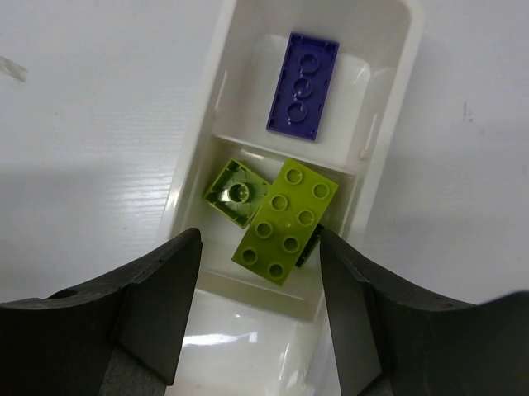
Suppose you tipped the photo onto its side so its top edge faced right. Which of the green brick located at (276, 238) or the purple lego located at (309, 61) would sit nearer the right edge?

the purple lego

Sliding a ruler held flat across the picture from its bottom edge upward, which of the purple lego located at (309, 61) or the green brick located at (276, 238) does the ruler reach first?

the green brick

